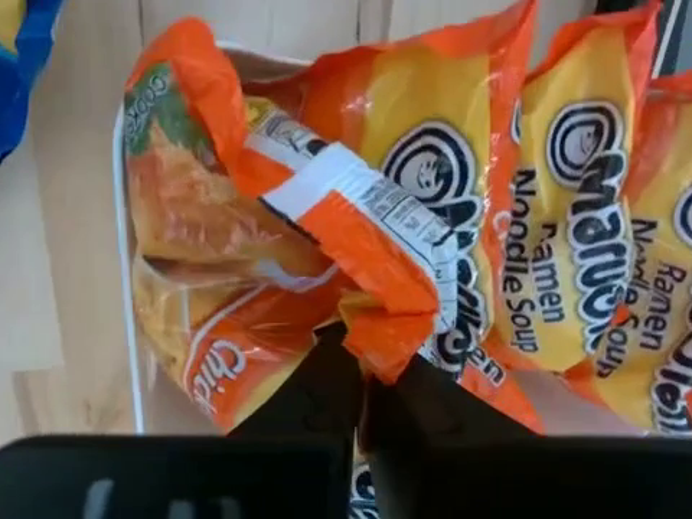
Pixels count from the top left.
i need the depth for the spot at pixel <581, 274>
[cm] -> 14.4 cm.
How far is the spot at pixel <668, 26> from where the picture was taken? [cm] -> 22.3 cm.
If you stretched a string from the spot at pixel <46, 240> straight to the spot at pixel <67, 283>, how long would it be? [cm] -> 1.9 cm.
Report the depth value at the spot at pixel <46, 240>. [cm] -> 16.9 cm.
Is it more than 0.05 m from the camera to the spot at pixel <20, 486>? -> No.
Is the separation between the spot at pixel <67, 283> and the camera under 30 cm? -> Yes.
